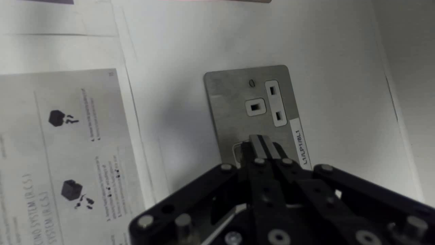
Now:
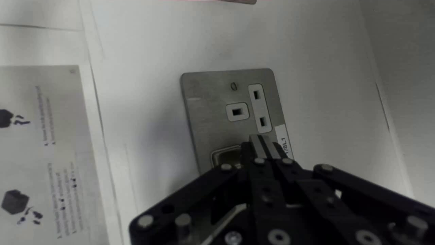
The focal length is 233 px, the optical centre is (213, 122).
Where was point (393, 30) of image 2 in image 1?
[404, 23]
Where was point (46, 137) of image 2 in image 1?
[92, 134]
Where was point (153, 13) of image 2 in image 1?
[178, 16]
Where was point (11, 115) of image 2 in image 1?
[63, 115]
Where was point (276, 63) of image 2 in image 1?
[291, 60]
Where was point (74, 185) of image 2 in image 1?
[118, 176]
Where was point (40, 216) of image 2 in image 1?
[92, 202]
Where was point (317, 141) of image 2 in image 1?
[329, 132]
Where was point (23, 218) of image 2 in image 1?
[78, 204]
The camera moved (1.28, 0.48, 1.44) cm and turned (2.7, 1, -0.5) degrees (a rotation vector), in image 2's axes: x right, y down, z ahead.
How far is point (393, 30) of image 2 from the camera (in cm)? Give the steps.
Same point in image 1: (404, 23)
Lens distortion: small
Corrected for the turn = (404, 23) rotated by (-2.7, -1, 0.5) degrees = (395, 39)
Disparity in y = 39 - 30 = 9 px, too small to triangulate
Depth by eye ~ 25.7 cm
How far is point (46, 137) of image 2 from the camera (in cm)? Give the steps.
Same point in image 1: (92, 134)
Lens distortion: small
Corrected for the turn = (92, 134) rotated by (-2.7, -1, 0.5) degrees = (86, 144)
Disparity in x = 86 - 46 = 40 px
Pixels from centre = 86 - 213 = -127 px
Depth = (focal length * move right - pixels from centre * move ahead) / disparity = (233 * 1.28 - (-127) * 1.44) / 40 = (298.24 - (-182.88)) / 40 = 481.12 / 40 = 12.0 cm
